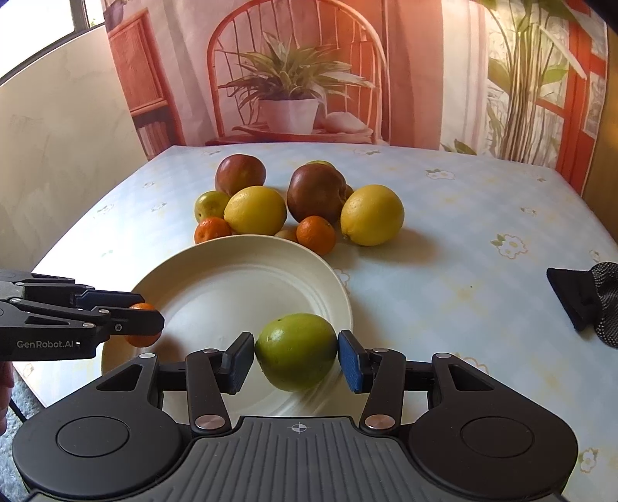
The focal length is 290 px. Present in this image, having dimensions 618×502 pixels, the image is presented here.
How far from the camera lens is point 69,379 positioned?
20.1 centimetres

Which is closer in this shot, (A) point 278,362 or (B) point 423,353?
(A) point 278,362

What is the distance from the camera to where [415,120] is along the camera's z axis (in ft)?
1.628

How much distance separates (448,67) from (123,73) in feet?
2.713

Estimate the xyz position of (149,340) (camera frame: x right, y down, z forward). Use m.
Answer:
(-0.109, 0.052, 0.190)

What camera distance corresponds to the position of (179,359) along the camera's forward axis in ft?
0.681

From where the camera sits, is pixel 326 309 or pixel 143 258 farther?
pixel 143 258

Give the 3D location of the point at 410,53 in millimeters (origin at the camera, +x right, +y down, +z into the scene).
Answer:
(213, -407, 396)

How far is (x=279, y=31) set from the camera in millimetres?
434

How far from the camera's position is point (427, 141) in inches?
20.51

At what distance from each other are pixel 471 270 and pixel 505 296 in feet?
0.135

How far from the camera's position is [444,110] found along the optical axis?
0.457 metres

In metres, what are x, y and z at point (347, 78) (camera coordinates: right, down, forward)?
(0.100, -0.379, 0.474)

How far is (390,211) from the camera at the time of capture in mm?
243

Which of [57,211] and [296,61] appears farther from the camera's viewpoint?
[57,211]

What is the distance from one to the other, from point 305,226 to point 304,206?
29 mm

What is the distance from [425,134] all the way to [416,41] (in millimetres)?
204

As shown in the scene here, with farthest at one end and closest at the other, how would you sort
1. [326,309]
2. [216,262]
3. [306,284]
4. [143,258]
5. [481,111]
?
[481,111]
[143,258]
[216,262]
[306,284]
[326,309]

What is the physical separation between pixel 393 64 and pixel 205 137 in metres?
0.505

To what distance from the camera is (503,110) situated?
1.288 feet

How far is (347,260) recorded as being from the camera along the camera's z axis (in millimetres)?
265

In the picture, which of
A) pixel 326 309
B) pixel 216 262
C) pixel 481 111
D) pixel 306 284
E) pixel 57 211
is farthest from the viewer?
pixel 57 211

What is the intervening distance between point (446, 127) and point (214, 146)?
19.35 inches
